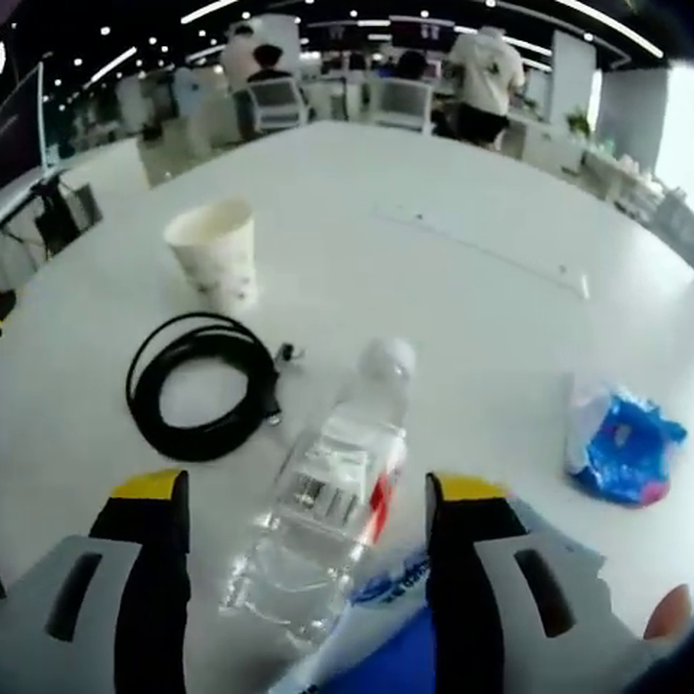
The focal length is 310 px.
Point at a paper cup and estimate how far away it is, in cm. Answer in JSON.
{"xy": [213, 249], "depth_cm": 20.0}
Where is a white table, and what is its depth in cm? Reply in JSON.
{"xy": [483, 311], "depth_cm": 23.4}
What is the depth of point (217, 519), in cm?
14.9
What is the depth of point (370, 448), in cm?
12.1
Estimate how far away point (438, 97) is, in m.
1.62
